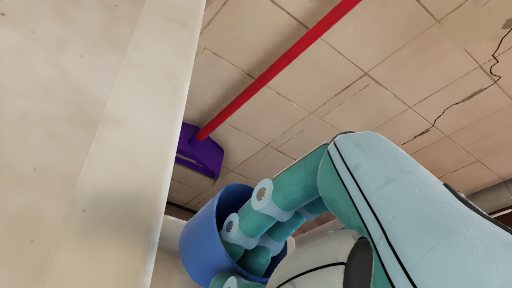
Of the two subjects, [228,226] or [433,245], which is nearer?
[433,245]

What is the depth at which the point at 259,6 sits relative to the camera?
61.1 centimetres

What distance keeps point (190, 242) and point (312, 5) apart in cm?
51.7

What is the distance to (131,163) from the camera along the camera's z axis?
8.46 inches

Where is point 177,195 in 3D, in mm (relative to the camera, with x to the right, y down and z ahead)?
(-238, 156, 1116)

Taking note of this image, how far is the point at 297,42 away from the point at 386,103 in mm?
281

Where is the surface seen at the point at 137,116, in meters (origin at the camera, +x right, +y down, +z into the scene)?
(-0.075, -0.017, 0.234)

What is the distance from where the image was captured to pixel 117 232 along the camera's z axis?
0.19 metres

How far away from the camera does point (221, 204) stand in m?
0.22

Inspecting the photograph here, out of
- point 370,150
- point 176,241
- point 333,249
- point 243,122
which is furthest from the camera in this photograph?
point 243,122

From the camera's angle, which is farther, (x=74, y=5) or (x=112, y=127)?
(x=74, y=5)

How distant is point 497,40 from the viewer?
2.140 ft

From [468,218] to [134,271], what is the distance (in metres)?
0.16

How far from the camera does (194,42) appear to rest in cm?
31.1

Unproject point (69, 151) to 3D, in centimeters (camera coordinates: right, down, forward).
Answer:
(-9.8, 0.4, 19.4)

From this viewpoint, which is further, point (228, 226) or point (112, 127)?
point (112, 127)

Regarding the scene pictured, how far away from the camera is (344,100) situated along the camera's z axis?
30.69 inches

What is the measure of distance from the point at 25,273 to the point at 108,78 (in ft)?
0.40

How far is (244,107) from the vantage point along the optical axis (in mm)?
804

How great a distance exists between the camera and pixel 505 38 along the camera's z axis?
0.65 metres

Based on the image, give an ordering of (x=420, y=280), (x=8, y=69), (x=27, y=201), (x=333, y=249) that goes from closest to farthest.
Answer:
(x=420, y=280) → (x=333, y=249) → (x=27, y=201) → (x=8, y=69)

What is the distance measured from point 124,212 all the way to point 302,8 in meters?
0.51
